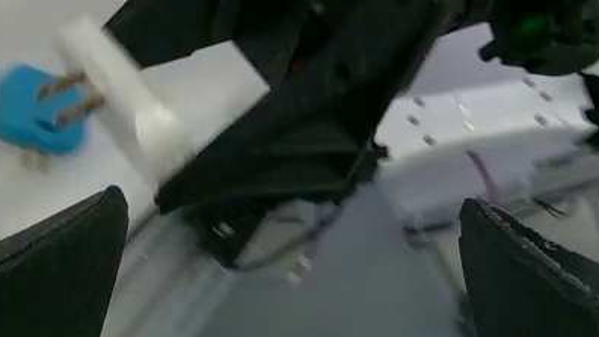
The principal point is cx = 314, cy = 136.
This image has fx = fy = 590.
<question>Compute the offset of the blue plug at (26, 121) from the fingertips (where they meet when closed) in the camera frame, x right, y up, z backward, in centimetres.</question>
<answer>(-18.9, 2.8, -24.8)</answer>
